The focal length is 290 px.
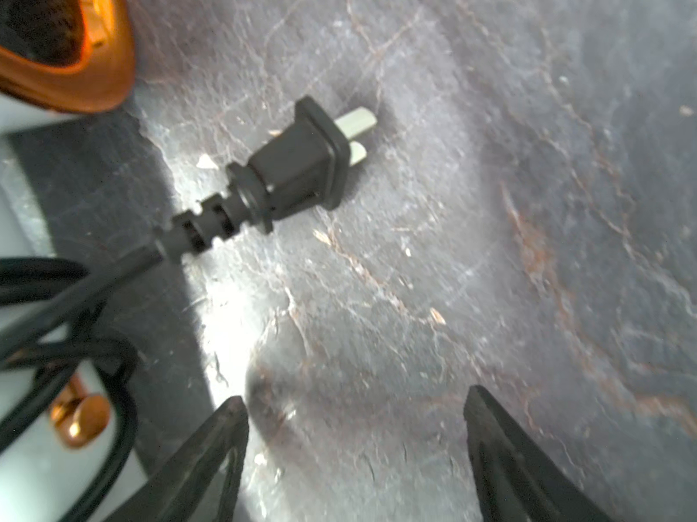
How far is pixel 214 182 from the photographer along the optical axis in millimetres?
92

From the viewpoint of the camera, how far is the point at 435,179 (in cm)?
9.5

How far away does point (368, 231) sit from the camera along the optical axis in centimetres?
9.7

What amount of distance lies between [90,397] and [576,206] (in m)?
0.154

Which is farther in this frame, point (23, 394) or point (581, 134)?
point (581, 134)

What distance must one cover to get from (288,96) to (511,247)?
0.087 meters

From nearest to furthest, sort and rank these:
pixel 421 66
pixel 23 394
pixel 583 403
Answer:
pixel 23 394 < pixel 421 66 < pixel 583 403

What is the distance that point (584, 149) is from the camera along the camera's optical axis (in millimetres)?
96

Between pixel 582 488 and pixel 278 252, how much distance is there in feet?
0.474

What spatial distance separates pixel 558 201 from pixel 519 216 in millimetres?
14

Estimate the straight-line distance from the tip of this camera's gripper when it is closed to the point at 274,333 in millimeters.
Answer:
37

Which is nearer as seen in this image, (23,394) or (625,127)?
(23,394)

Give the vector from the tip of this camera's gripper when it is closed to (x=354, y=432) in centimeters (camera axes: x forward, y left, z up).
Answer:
(1.1, -0.1, -1.0)

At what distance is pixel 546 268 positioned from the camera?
0.333 feet

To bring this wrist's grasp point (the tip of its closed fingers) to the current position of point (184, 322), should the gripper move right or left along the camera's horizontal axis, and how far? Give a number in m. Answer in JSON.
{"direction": "left", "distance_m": 0.056}

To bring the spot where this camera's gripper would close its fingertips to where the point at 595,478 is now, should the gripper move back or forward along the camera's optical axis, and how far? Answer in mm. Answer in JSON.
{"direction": "forward", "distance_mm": 19}

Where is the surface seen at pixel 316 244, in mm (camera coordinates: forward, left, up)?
(97, 11, 5)

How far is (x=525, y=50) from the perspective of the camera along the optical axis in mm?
90

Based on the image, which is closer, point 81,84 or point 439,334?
point 81,84

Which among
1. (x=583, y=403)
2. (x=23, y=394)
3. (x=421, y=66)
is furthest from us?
(x=583, y=403)

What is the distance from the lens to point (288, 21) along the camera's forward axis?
0.086 metres

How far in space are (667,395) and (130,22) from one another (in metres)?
0.218

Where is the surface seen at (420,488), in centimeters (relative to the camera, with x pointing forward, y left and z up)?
(11.3, -2.7, -8.0)

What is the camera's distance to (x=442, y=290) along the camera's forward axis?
0.101 metres

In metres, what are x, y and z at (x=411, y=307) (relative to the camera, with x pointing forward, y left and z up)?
(0.102, -0.022, -0.015)

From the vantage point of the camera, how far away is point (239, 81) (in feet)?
0.289
